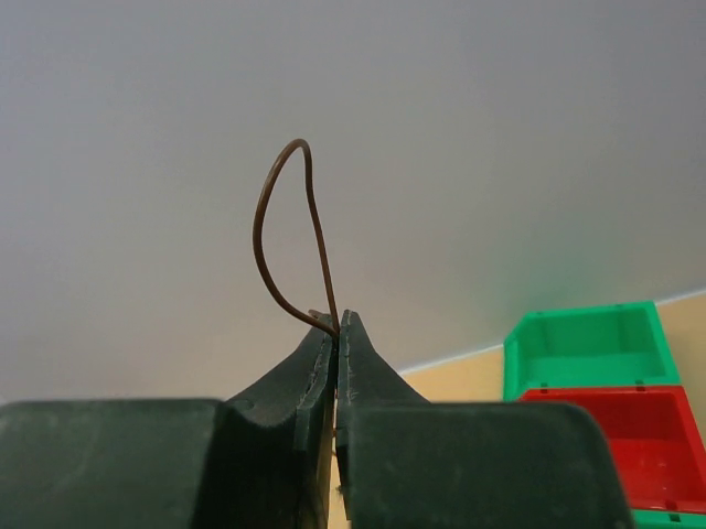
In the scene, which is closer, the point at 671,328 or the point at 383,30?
the point at 383,30

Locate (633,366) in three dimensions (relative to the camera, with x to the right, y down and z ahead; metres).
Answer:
(0.338, 0.120, 0.524)

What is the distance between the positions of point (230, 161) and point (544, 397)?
1.418 ft

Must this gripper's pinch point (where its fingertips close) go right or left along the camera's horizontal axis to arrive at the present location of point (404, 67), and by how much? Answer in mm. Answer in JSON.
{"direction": "right", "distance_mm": 55}

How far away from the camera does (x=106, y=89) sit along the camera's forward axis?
1.500ft

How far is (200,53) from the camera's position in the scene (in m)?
0.439

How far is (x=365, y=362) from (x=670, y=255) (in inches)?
24.26

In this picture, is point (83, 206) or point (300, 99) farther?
point (83, 206)

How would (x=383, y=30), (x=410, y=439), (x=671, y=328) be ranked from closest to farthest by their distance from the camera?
(x=410, y=439), (x=383, y=30), (x=671, y=328)

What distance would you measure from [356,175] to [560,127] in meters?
0.230

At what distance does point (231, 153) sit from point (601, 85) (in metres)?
0.404

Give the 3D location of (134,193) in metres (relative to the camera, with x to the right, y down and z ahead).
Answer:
(-0.264, -0.089, 0.518)

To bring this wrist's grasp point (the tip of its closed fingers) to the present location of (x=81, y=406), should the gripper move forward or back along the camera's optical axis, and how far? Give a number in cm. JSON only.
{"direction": "back", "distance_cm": 11.5}

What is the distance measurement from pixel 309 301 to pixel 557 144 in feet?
1.190

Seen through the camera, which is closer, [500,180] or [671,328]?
[500,180]

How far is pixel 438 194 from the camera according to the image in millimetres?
516

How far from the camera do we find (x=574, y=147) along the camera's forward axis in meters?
0.485

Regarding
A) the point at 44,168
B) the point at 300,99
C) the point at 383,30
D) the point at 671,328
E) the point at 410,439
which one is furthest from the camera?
the point at 671,328

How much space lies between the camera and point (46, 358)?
0.665 meters

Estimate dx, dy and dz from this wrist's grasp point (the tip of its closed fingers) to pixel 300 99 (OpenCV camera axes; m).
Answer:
(-0.053, -0.198, 0.312)

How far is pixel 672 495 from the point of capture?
1.337 feet

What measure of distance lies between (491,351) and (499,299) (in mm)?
88

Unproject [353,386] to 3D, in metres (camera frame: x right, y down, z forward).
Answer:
(0.000, 0.023, 0.085)

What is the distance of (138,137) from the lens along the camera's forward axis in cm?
48.3

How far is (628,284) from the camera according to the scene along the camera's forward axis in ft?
1.919

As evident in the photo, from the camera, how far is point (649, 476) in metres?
0.426

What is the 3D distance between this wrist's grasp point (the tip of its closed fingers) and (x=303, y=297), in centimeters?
45.4
